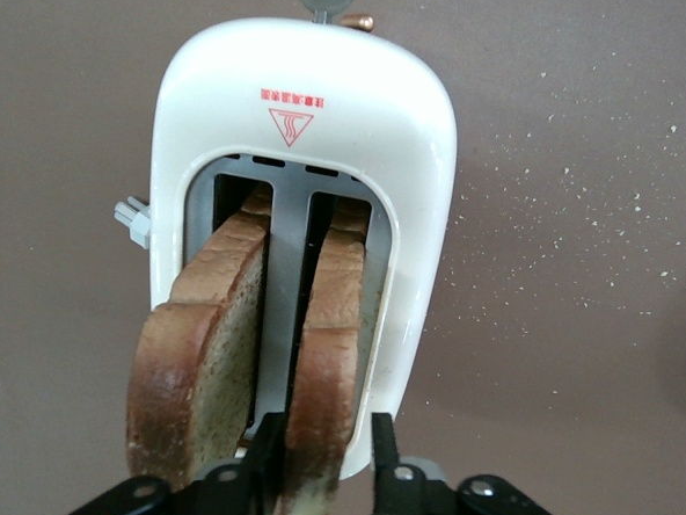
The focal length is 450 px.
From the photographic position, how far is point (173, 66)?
0.175 meters

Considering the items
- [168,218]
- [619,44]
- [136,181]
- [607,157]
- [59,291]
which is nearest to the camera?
[168,218]

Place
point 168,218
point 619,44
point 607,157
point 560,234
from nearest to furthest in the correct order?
point 168,218 < point 619,44 < point 607,157 < point 560,234

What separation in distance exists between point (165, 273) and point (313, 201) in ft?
0.250

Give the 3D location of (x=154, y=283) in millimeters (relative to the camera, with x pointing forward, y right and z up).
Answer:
(210, -87, -12)

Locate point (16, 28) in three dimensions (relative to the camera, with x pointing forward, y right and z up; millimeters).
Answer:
(339, -239, 168)

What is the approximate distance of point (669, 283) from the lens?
32.8 centimetres

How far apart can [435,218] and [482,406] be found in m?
0.271

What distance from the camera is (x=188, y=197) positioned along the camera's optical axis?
0.190 metres

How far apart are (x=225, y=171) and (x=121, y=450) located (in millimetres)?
422

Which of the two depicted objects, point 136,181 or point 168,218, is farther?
point 136,181

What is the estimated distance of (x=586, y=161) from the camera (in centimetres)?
30.9

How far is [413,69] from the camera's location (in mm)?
167

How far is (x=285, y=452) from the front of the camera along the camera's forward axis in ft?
0.438

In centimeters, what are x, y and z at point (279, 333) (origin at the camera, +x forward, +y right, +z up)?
(21.0, -2.9, -3.5)

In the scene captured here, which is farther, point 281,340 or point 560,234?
point 560,234

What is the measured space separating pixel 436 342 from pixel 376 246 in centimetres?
21.4

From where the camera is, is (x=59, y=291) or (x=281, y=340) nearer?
(x=281, y=340)

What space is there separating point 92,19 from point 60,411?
378 mm

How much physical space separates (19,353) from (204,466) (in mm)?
436

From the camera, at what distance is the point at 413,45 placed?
0.989 feet

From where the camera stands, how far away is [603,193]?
0.314 metres

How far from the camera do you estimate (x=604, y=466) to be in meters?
0.391
